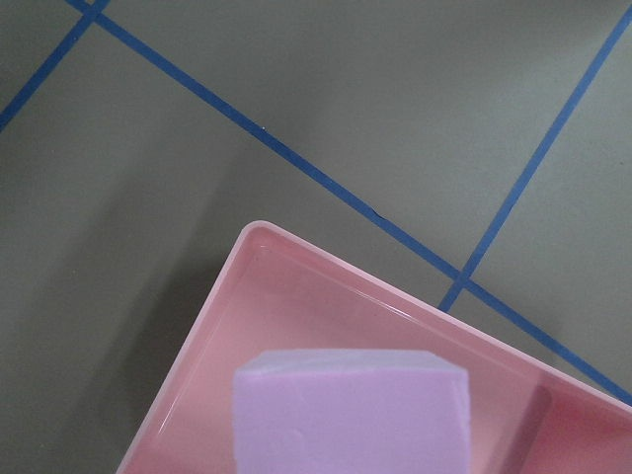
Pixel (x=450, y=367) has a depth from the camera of 121 millimeters.
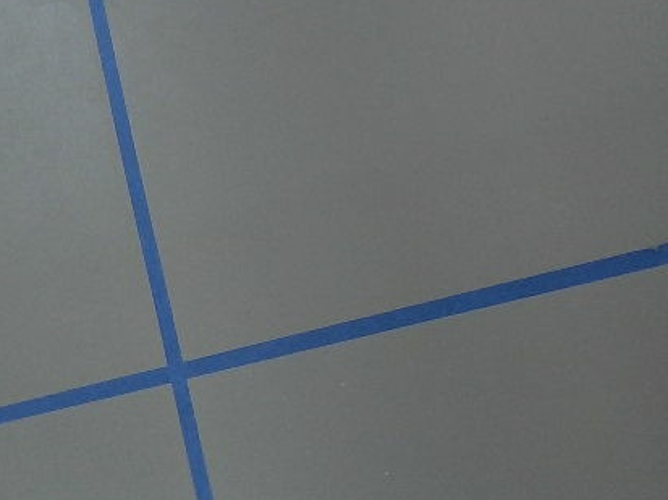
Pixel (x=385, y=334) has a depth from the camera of 410 millimeters.
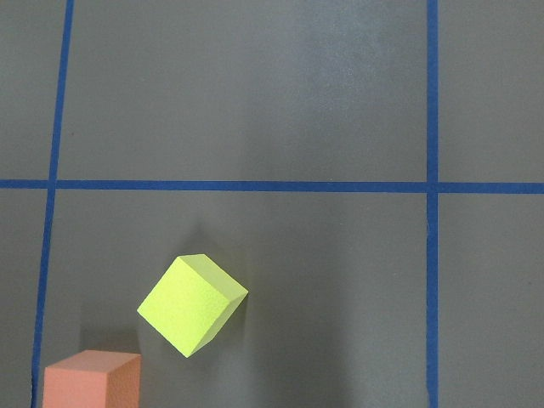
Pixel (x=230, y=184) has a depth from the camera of 399 millimeters.
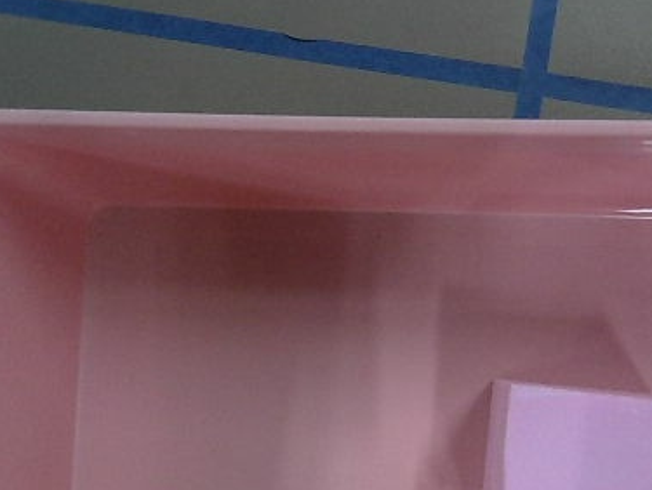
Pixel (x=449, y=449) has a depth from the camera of 307 millimeters.
